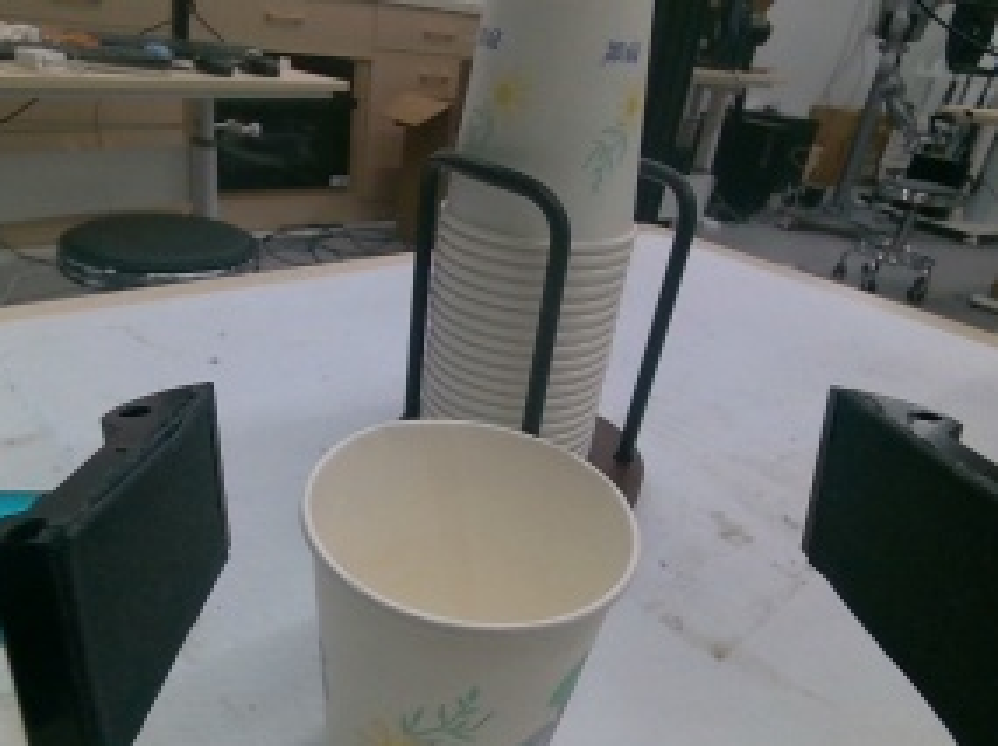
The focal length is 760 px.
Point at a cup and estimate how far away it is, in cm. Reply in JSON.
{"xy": [470, 534], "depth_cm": 18.8}
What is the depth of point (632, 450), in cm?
31.8
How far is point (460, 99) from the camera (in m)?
2.470
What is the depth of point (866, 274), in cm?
312.6
